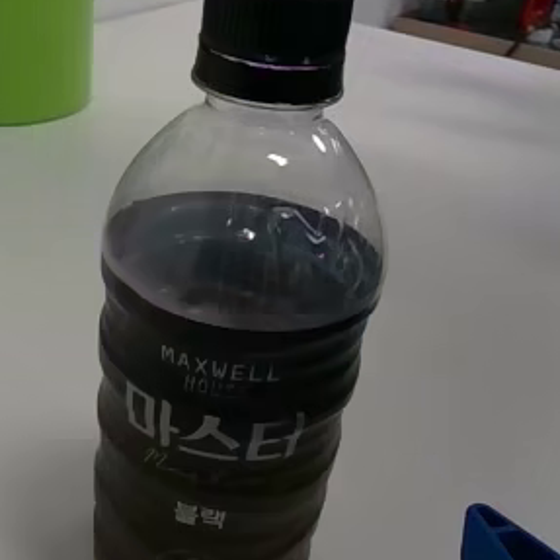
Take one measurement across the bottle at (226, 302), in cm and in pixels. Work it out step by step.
True size ≈ 6.2 cm
Opposite edges: (106, 299), (374, 306)
Size in pixels = √((374 - 106)² + (306 - 299)²) = 268 px
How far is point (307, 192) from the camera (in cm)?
16.2
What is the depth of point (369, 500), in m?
0.282
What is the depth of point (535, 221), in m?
0.493
